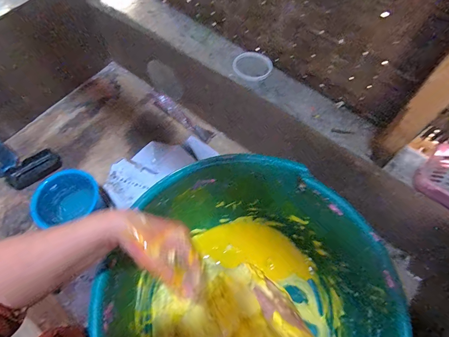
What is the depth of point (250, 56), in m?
0.68
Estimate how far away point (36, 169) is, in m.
0.66
